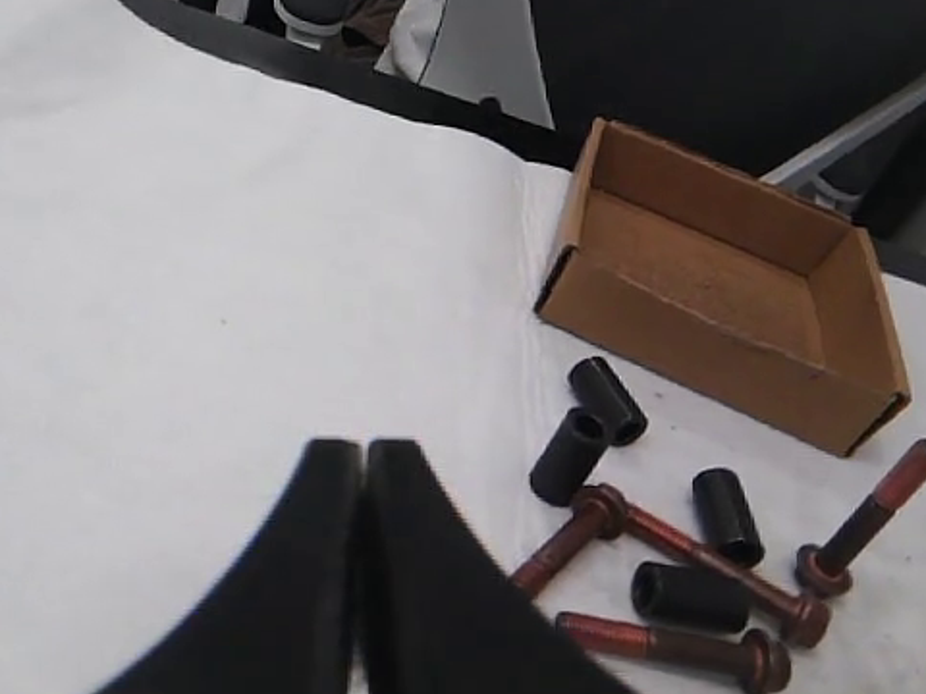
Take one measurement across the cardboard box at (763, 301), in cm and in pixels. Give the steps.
Physical size: about 15.8 cm
Edges: (564, 209), (903, 366)
Apparent size = sqrt((903 - 564)^2 + (366 - 209)^2) = 374 px
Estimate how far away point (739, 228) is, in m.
0.531
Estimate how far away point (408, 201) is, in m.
0.478
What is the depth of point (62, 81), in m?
0.466
